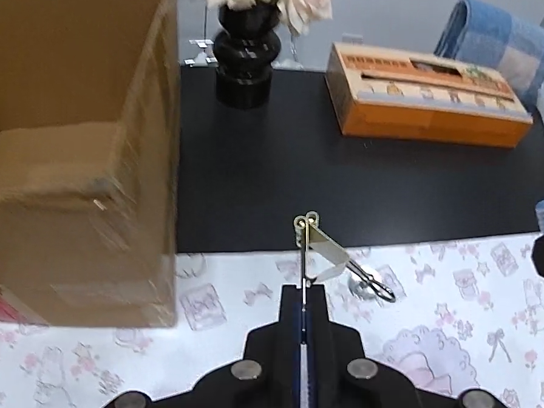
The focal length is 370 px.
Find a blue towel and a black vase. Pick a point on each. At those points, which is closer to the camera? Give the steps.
Blue towel: at (482, 34), depth ~ 73.9 cm
Black vase: at (247, 45), depth ~ 44.2 cm
Comparison: 44.2 < 73.9
Answer: black vase
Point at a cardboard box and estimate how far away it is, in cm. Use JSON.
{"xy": [382, 91], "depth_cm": 48.5}
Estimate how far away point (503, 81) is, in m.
0.60
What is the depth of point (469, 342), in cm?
36.6
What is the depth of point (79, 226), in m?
0.17
